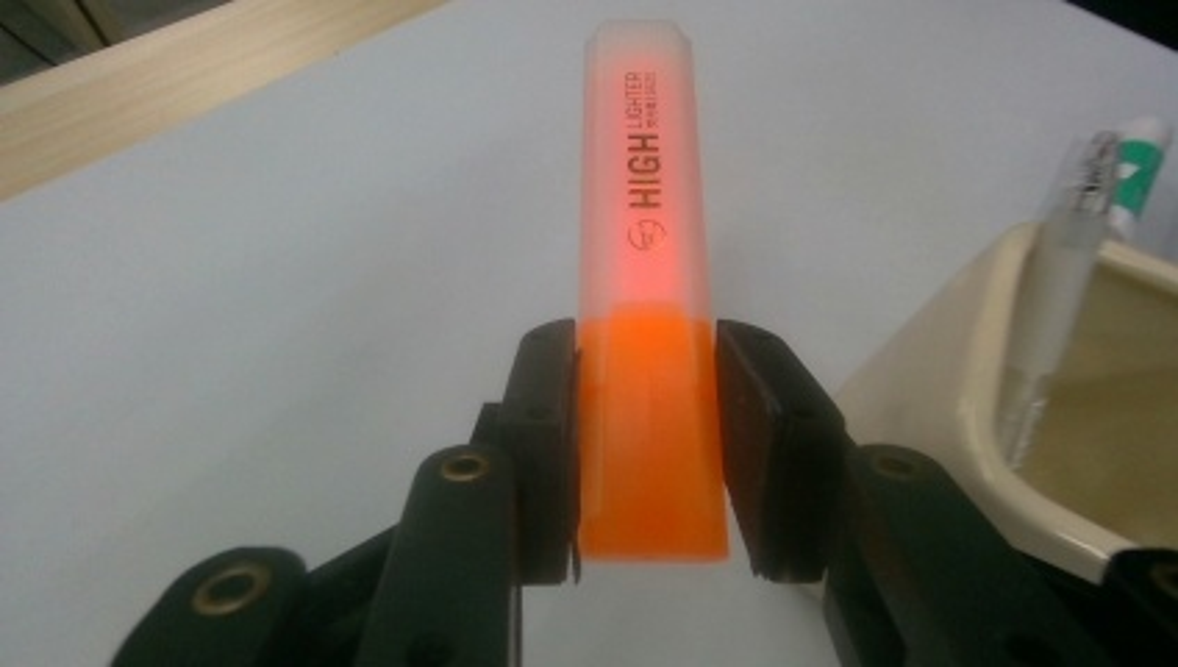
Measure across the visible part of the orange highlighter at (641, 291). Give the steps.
Physical size ≈ 2.0 cm
Edges: (581, 293), (705, 290)
Apparent size = √((705 - 581)² + (293 - 290)²) = 124 px
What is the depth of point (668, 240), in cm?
9.8
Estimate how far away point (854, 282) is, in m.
0.267
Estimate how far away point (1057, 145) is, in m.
0.331
